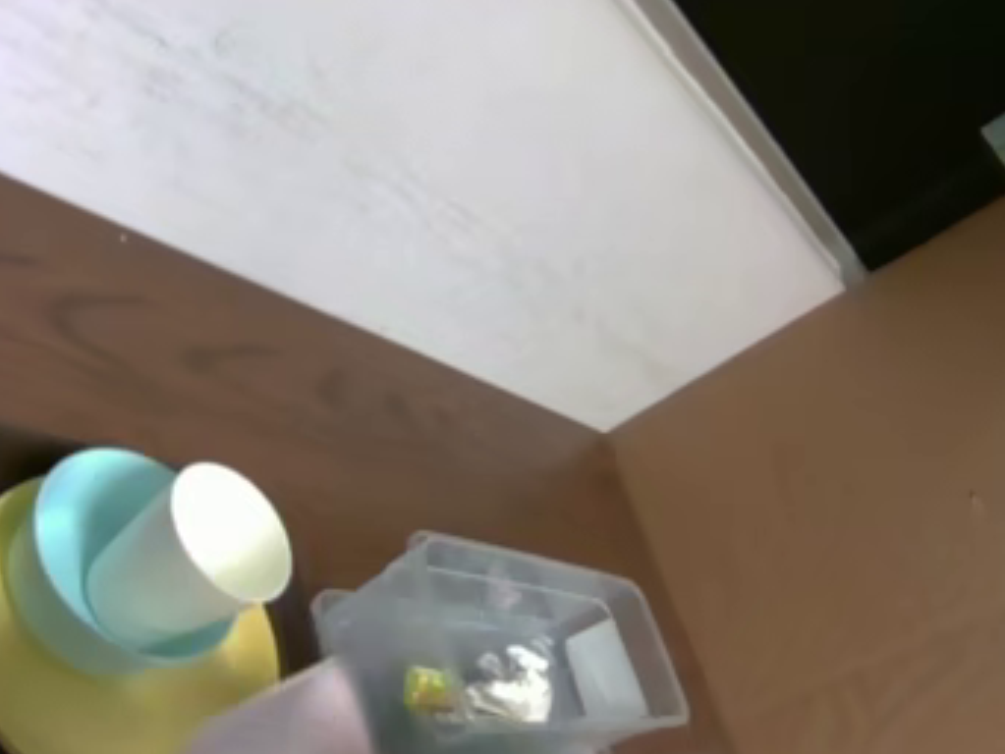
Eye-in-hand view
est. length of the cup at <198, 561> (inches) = 4.0
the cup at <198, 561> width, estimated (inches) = 2.6
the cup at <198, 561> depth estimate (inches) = 17.7
